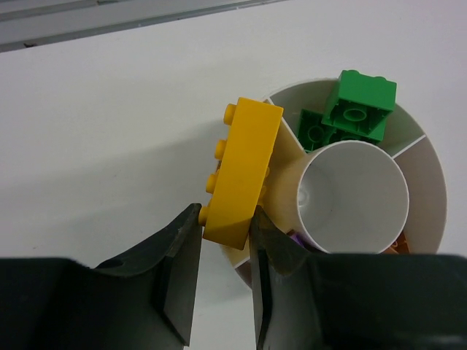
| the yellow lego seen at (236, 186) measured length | 6.3 centimetres |
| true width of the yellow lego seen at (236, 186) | 2.0 centimetres |
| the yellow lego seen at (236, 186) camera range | 12.1 centimetres |
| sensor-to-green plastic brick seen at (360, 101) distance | 15.3 centimetres |
